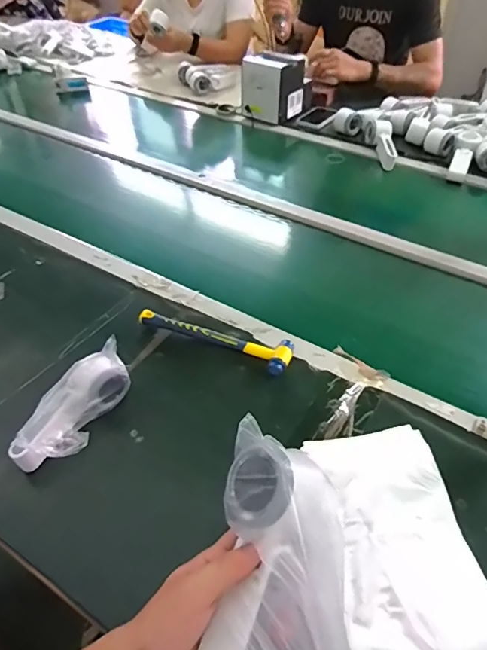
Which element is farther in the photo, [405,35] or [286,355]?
[405,35]

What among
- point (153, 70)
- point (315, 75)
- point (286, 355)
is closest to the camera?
point (286, 355)

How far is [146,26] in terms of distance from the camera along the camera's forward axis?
1.547 m

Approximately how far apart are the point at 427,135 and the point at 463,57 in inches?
63.88

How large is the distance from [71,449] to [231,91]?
1330mm

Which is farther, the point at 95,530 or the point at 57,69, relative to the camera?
the point at 57,69

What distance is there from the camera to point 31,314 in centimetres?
76.8

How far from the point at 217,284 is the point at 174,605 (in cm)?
208.3

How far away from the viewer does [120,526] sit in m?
0.538

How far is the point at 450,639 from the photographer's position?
37.5 centimetres

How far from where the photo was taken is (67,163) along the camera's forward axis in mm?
1937

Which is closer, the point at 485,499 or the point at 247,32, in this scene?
the point at 485,499

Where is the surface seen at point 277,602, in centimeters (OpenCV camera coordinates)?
(2.3, 18.8, 30.2)

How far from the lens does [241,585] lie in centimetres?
30.9

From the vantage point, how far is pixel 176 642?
0.299 m

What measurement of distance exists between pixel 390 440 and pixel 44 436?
1.329ft

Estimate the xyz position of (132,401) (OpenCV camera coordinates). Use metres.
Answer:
(-0.152, 0.106, 0.630)

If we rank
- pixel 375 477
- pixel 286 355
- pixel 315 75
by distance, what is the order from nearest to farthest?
pixel 375 477 → pixel 286 355 → pixel 315 75

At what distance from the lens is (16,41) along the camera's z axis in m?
1.746

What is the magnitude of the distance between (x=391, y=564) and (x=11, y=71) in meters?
1.895

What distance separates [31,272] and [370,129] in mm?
889

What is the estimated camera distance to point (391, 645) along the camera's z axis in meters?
0.374

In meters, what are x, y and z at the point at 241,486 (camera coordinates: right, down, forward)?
(-0.001, 0.119, 0.331)
